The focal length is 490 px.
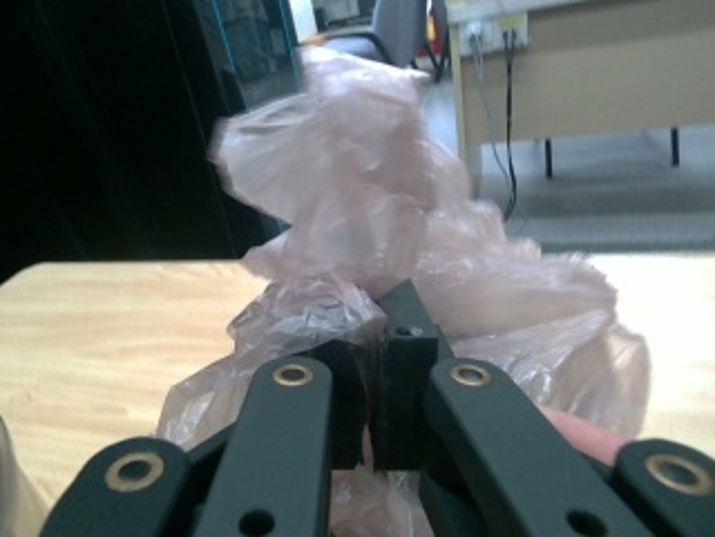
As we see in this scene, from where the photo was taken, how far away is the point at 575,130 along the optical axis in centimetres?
139.0

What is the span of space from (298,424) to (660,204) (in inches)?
75.55

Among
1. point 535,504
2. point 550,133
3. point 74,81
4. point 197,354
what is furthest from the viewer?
point 550,133

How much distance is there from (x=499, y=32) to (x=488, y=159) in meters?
0.92

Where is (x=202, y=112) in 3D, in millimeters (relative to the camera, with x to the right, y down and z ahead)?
(-422, -422, 1281)

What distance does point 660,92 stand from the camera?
1.30m

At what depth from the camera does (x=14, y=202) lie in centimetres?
118.0

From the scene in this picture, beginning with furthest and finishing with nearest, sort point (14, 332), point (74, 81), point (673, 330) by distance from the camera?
point (74, 81) > point (14, 332) > point (673, 330)

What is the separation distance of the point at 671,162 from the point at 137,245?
1.94 meters

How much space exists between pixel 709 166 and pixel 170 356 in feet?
6.79

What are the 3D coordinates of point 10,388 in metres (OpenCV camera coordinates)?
(-0.275, 0.095, 0.359)

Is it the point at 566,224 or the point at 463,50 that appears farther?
the point at 566,224

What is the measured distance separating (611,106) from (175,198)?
122.8cm

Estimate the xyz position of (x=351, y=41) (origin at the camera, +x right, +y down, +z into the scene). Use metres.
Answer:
(-0.040, -1.369, 2.928)

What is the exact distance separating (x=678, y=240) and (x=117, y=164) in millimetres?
1659

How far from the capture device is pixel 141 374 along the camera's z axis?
1.143 feet

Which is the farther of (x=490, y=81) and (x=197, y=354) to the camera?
(x=490, y=81)

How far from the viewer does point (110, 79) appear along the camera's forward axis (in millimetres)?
1232

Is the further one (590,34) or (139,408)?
(590,34)

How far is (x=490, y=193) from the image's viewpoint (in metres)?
1.92

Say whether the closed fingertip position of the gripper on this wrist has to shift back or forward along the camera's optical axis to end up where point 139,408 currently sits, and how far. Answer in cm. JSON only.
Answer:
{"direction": "forward", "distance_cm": 20.6}

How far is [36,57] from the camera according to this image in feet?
3.77

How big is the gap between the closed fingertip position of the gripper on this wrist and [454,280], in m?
0.03

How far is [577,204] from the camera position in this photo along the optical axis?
69.89 inches

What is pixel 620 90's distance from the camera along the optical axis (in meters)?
1.31

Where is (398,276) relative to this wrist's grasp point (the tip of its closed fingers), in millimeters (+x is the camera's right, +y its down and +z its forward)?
(11, -5, 2)

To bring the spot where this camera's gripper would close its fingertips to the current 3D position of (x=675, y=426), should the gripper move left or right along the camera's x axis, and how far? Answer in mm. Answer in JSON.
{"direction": "right", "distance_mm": 156}
